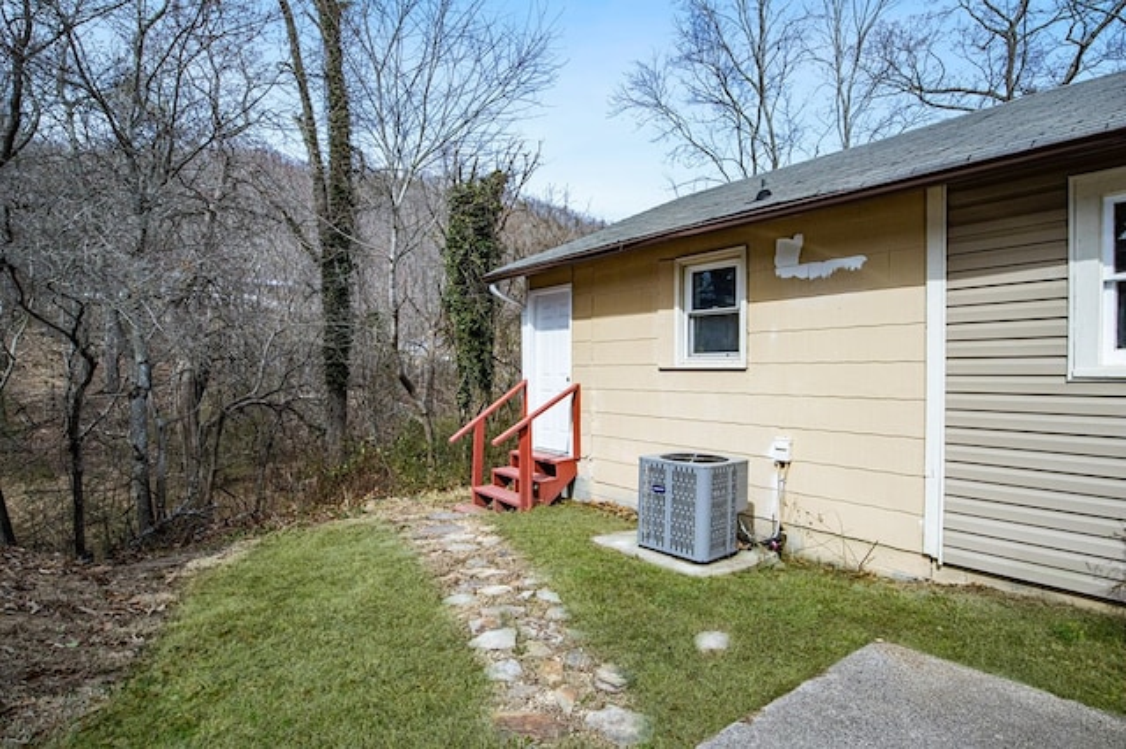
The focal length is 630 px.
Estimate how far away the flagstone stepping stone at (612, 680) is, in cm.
283.4
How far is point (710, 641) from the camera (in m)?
3.195
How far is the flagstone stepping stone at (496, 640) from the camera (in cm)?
327.1
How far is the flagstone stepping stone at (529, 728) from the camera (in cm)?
247.9
